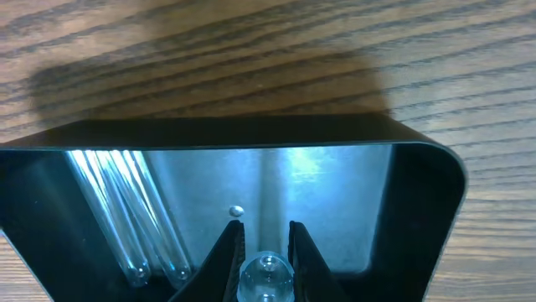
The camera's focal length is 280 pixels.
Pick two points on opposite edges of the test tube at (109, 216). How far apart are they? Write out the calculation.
Actual span ≈ 1.9 cm
Endpoints: (97, 221), (127, 209)
Apparent span = √((127 - 97)² + (221 - 209)²) = 32 px
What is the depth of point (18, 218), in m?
0.12
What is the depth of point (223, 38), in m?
0.11
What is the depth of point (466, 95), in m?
0.12
